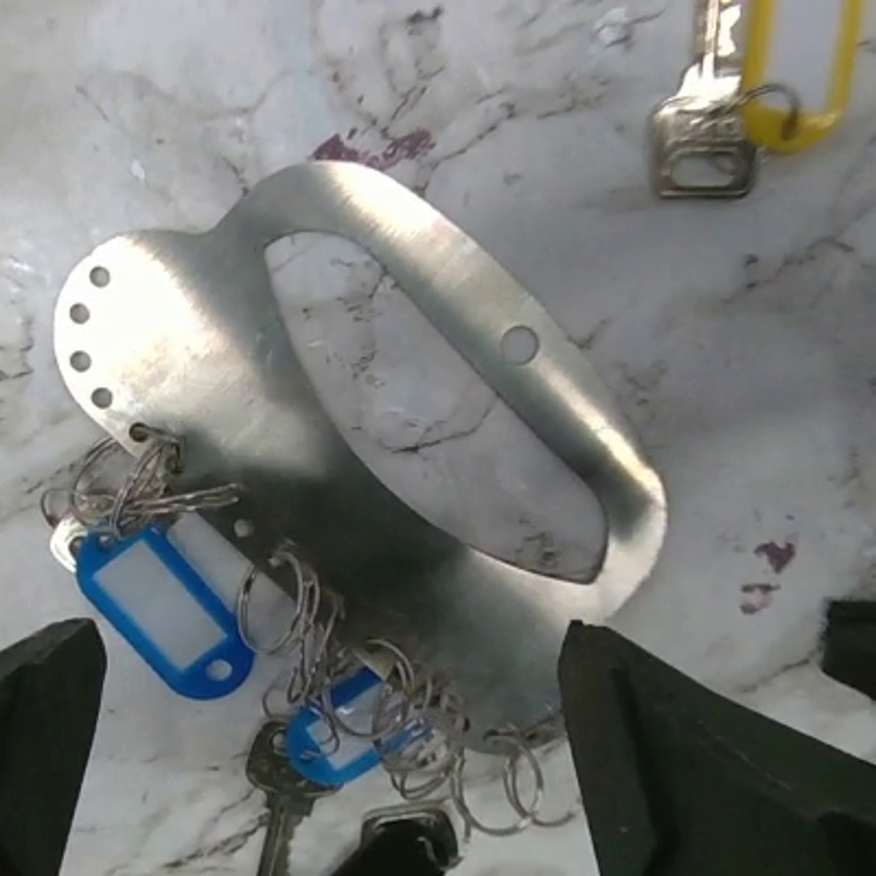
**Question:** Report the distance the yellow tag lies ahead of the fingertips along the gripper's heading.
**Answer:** 10.4 cm

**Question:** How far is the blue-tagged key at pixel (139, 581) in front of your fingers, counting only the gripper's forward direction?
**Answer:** 3.5 cm

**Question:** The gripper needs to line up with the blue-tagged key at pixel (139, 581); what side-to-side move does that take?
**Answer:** 4.5 cm left

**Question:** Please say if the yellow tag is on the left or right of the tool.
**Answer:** right

